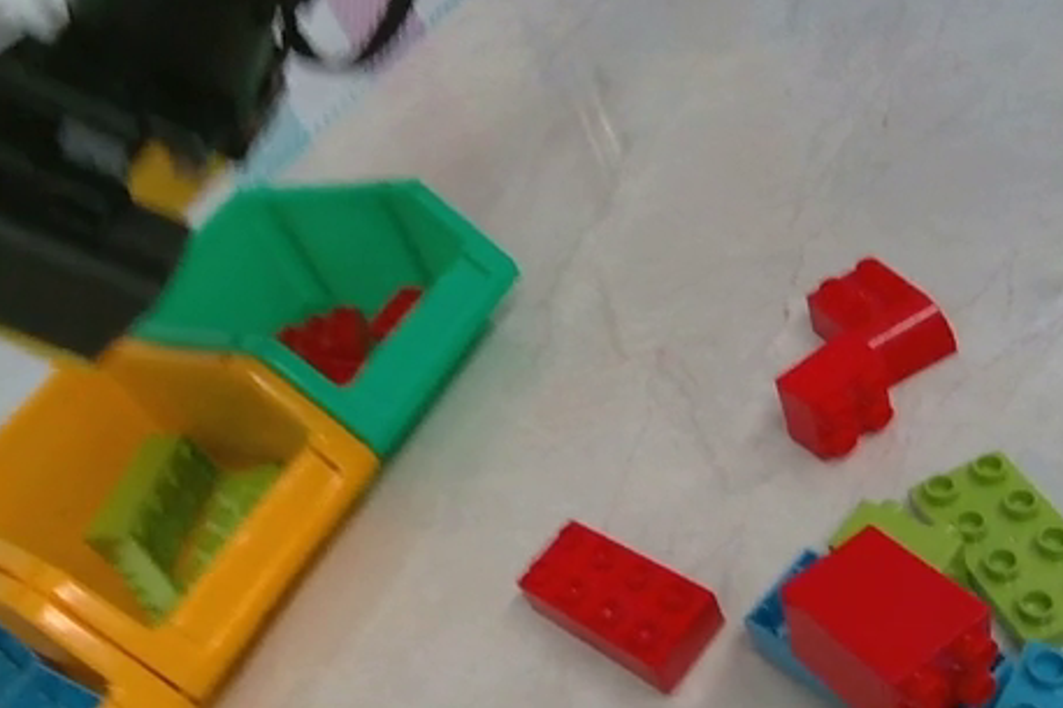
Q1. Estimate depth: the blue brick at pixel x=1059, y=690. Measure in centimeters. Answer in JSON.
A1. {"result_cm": 22.5}

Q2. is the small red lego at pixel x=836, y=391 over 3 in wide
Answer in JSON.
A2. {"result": false}

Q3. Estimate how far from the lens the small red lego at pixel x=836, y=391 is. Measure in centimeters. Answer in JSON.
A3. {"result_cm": 30.7}

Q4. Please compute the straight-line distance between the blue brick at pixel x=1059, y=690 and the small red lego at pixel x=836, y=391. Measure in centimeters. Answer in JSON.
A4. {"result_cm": 11.6}

